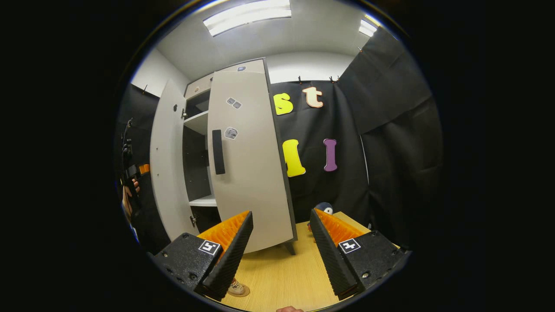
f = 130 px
**Question:** i need the depth for point (194, 151)
Use millimetres. No need to be exact. Say it as you would aloud.
**Answer:** Six hundred eighty-seven millimetres

**Question:** Has point (272, 124) got more than 600 millimetres of space between it and the camera? Write 1 for yes and 0 for no.
**Answer:** 0

**Question:** Judging by depth only, is point (349, 161) nearer to the viewer than point (270, 209)? Write 1 for yes and 0 for no.
**Answer:** 0

**Question:** If you measured from the camera, would point (366, 104) or point (245, 107) be closer?
**Answer:** Point (245, 107)

